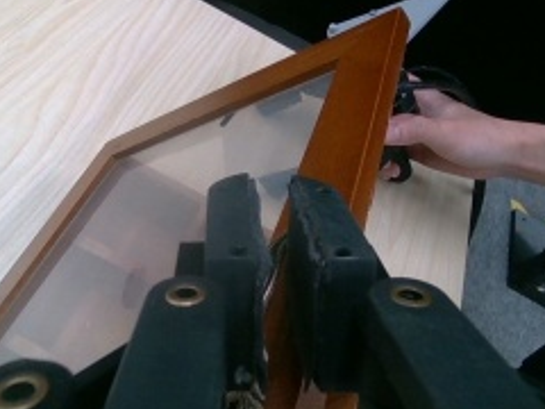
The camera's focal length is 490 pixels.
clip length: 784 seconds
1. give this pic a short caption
gripper jaws at a brown-framed panel
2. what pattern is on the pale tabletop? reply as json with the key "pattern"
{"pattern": "wood grain"}
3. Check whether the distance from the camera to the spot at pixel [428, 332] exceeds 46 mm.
yes
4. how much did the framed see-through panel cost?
can't tell what it cost from a photo.
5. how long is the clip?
784 seconds
